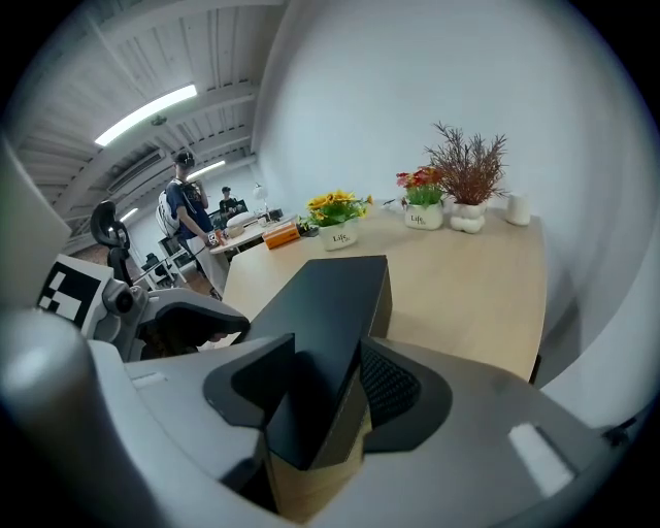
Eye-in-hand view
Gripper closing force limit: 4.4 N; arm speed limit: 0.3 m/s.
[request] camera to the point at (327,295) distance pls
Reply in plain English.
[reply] Approximately 0.138m.
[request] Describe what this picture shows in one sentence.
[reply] A gripper is at a dark box by a wooden table with potted plants on it, while people are in the room behind.
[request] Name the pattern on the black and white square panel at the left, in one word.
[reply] Checkered
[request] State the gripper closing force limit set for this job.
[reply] 4.4 N
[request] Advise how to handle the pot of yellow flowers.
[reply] Keep it upright, grip the pot
